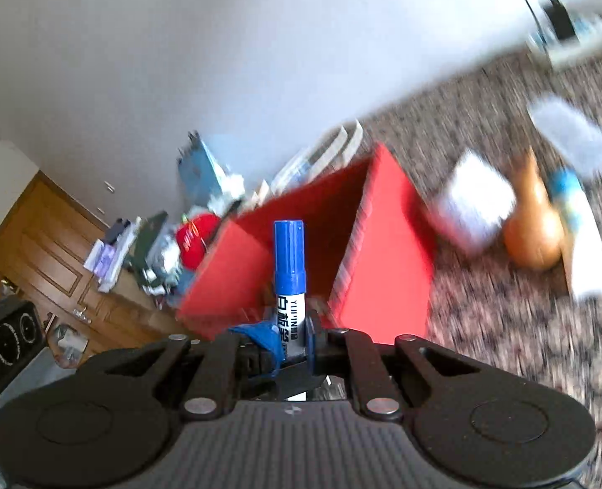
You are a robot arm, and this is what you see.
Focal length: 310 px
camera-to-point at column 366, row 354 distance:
7.8cm
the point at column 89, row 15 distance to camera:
60.9cm
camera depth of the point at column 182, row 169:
106.0cm
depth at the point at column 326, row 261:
43.2cm
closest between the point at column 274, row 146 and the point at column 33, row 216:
the point at column 274, row 146
